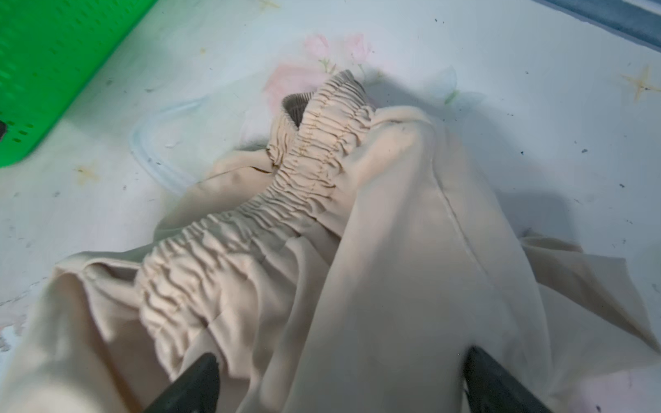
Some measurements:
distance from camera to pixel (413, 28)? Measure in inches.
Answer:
10.0 inches
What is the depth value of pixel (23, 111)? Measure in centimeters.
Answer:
23.4 centimeters
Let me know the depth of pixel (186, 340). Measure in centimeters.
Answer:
11.7 centimeters
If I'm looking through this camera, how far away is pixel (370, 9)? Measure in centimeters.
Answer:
26.2 centimeters
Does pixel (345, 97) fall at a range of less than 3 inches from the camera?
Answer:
nope
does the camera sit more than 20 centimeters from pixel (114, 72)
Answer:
yep
